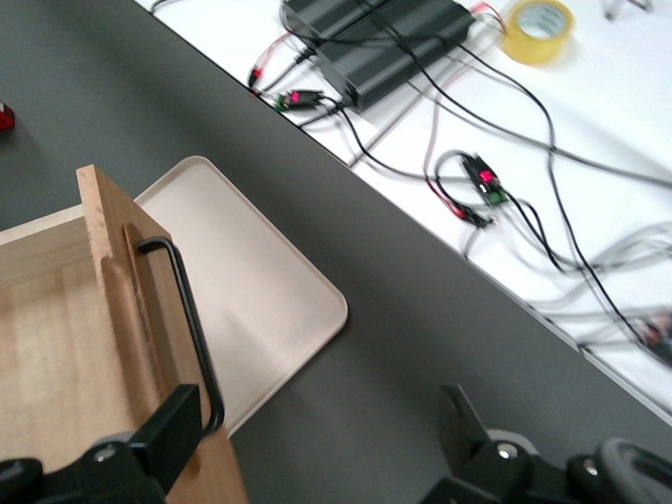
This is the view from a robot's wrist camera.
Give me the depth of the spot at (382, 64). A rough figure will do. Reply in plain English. I'd say 65 cm.
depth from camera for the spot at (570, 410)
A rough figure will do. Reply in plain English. It's 51 cm away.
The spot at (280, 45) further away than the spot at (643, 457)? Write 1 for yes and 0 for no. 1
